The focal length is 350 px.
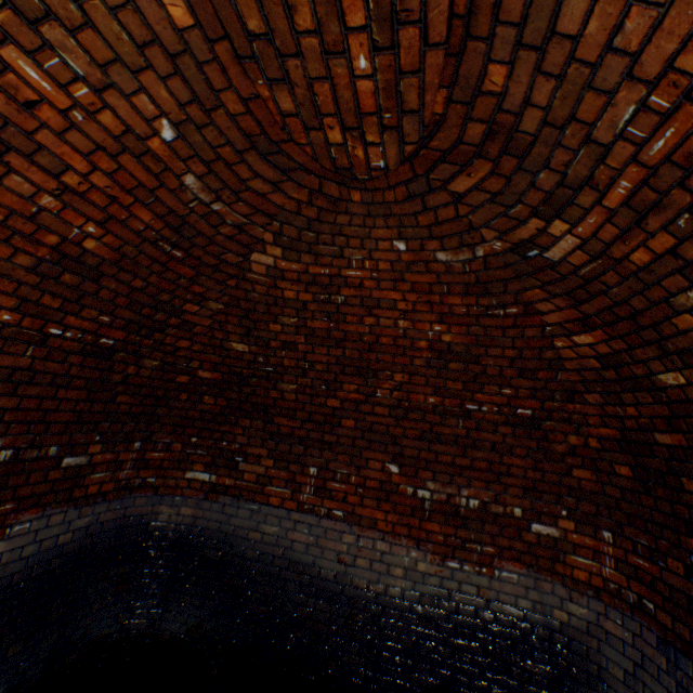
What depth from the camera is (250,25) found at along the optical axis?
4.11 feet

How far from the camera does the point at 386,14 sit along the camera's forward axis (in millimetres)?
1151

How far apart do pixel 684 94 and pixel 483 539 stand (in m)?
3.34

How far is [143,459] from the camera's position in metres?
3.53

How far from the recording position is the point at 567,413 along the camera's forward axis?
9.53 ft

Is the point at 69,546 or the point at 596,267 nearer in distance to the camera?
the point at 596,267

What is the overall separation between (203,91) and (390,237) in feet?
4.56

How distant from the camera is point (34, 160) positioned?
1.65 m

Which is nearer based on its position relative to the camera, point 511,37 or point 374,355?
point 511,37

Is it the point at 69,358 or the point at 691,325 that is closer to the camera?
the point at 691,325

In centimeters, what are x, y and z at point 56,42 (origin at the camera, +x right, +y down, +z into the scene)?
(-111, -116, 133)

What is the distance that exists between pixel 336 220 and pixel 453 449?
2.34 m

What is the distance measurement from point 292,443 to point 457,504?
1729 mm

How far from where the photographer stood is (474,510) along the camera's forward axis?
3252 mm

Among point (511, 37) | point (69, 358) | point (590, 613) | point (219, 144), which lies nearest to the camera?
point (511, 37)

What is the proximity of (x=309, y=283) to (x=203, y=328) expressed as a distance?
1.18 m

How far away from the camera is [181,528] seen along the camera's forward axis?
371cm

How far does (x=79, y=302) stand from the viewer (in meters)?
2.38

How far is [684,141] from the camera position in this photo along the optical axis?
47.0 inches

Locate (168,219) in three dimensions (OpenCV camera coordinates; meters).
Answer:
(-1.18, -0.84, 2.29)

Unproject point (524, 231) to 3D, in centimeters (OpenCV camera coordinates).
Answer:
(106, -69, 206)

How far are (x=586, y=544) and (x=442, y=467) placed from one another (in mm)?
1273

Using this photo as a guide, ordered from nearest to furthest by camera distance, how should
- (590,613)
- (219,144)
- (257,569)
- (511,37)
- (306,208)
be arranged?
(511,37), (219,144), (306,208), (590,613), (257,569)
